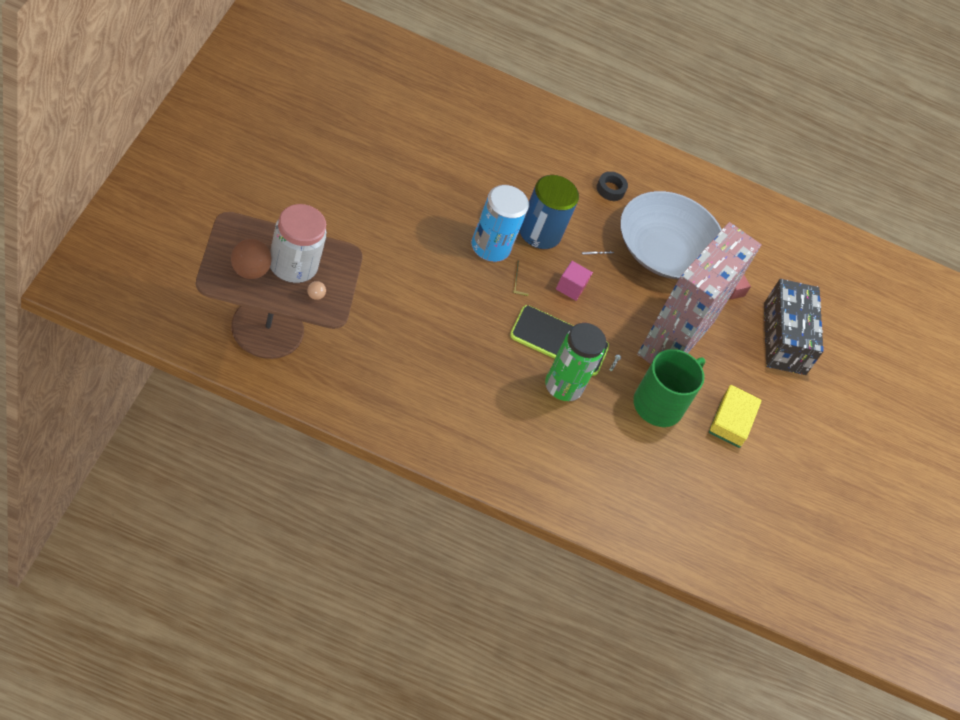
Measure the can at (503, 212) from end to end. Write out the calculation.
True span ≈ 13.1 cm
Opposite edges: (485, 259), (514, 187)
Span in pixels = √((514 - 485)² + (259 - 187)²) = 78 px
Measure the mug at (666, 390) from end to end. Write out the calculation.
True span ≈ 12.1 cm
Opposite edges: (649, 422), (688, 354)
Span in pixels = √((688 - 649)² + (422 - 354)²) = 78 px
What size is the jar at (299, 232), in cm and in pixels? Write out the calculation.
True span ≈ 11.3 cm
Opposite edges: (289, 281), (306, 205)
Span in pixels = √((306 - 289)² + (281 - 205)²) = 78 px
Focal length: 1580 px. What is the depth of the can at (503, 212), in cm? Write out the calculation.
Distance = focal length × true span / span in pixels = 1580 × 13.1 / 78 = 265.4 cm
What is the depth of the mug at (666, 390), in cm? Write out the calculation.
Distance = focal length × true span / span in pixels = 1580 × 12.1 / 78 = 245.1 cm
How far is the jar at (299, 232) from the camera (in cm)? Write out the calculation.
Distance = focal length × true span / span in pixels = 1580 × 11.3 / 78 = 228.9 cm
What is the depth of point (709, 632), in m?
3.376
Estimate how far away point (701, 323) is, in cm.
241.7
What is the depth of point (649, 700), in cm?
325.2
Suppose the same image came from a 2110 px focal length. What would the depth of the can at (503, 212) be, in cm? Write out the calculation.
Distance = focal length × true span / span in pixels = 2110 × 13.1 / 78 = 354.4 cm
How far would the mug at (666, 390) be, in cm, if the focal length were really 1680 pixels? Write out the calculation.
Distance = focal length × true span / span in pixels = 1680 × 12.1 / 78 = 260.6 cm
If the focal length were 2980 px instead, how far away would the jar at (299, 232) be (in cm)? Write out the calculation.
Distance = focal length × true span / span in pixels = 2980 × 11.3 / 78 = 431.7 cm
